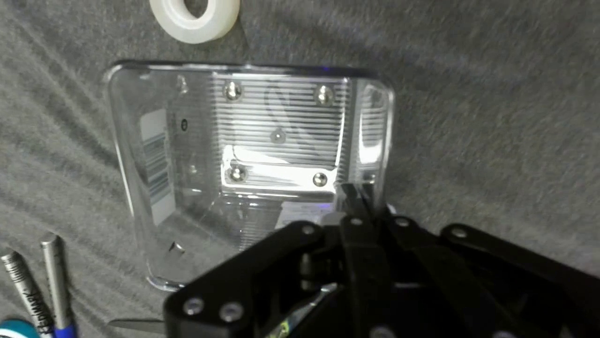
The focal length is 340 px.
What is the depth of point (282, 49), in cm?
23.2
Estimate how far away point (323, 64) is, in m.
0.232
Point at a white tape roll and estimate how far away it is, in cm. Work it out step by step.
Position in the image: (192, 29)
Edges: (158, 21), (235, 21)
Size in the image = 235 - 158 = 77 px
Real size: about 5.1 cm
Depth = focal length * real size / size in the image = 340 * 5.1 / 77 = 22.5 cm
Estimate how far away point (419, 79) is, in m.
0.227
